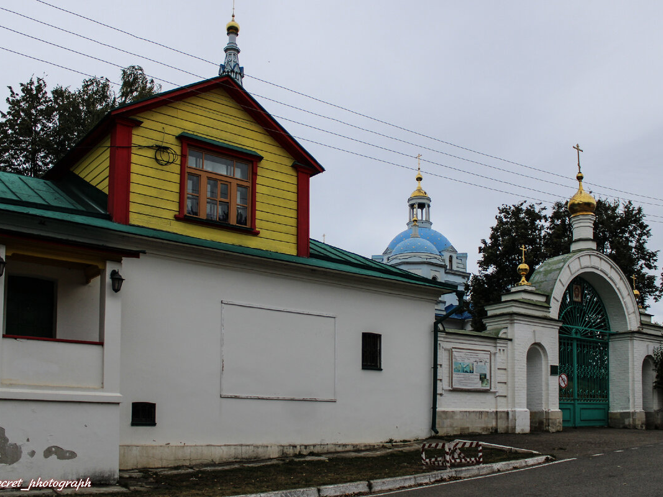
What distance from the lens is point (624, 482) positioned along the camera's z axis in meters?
10.2

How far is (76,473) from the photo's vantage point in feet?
31.6

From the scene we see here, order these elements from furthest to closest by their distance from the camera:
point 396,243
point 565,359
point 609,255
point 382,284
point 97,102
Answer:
1. point 396,243
2. point 609,255
3. point 97,102
4. point 565,359
5. point 382,284

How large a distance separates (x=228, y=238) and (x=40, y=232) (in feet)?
11.2

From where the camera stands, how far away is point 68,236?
11252 millimetres

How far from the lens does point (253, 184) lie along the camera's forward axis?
1392 cm

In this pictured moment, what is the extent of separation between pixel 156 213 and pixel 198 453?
4.14m

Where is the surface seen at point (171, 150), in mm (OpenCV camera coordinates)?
(-2885, -1761, 12949)

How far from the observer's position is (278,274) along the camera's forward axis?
13.5 m

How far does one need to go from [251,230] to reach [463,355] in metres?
6.58

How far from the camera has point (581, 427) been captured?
66.9 ft

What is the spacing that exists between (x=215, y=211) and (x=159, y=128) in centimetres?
179

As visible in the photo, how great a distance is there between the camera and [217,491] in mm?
9064

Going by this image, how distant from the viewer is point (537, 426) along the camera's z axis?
61.8 ft

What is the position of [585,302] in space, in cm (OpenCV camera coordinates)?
(761, 163, 2144)

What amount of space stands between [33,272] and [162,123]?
3.69 metres

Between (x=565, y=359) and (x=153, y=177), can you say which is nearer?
(x=153, y=177)

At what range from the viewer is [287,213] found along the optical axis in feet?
47.2

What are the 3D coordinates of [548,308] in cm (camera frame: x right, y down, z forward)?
(592, 164, 1953)

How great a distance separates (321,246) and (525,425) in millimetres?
7250

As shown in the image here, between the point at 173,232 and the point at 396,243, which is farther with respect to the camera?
the point at 396,243

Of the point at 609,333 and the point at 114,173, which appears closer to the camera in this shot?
the point at 114,173

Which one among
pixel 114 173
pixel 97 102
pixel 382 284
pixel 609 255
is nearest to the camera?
pixel 114 173
